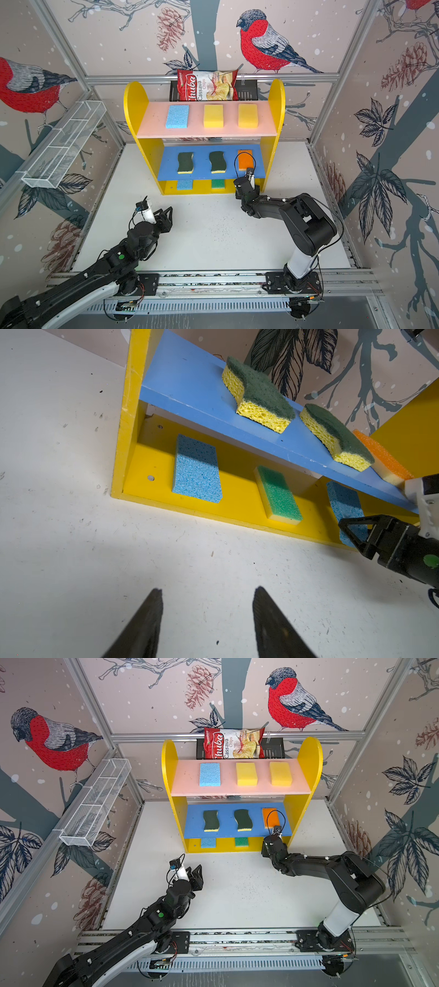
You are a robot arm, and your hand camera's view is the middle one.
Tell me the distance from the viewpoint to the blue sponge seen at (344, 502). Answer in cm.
38.7
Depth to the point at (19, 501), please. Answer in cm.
17.5
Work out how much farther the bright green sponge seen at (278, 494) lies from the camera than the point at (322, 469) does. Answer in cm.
12.9
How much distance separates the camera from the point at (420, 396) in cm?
38.4
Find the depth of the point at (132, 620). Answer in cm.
7.0
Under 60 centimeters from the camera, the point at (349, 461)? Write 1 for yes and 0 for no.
1
